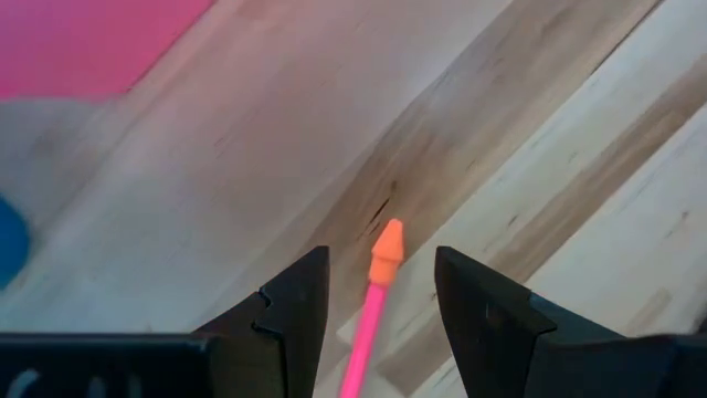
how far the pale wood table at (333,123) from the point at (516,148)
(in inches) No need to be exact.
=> That's roughly 3 in.
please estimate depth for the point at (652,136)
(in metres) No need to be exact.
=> The point at (652,136) sits about 0.15 m away.
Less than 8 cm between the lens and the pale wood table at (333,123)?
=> No
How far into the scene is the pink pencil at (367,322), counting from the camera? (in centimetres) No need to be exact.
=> 14 cm.
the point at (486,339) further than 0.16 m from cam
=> No
